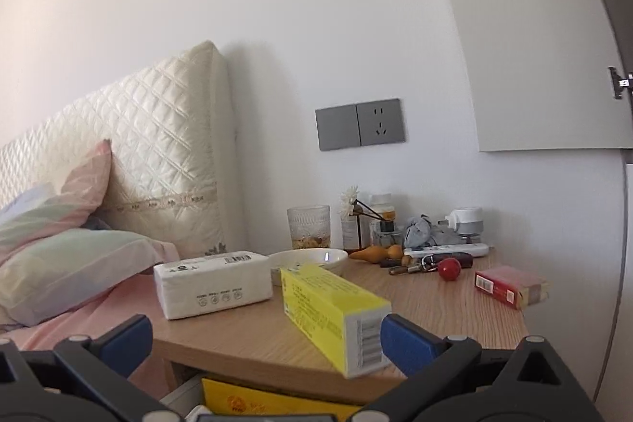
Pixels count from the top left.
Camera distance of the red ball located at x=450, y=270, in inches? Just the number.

16.0

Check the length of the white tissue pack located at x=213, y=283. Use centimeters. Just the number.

13.6

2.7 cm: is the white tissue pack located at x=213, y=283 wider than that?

yes

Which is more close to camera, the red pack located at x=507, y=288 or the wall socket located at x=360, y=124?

red pack

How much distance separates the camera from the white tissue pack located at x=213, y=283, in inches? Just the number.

15.9

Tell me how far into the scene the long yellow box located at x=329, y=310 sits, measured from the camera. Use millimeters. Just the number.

256

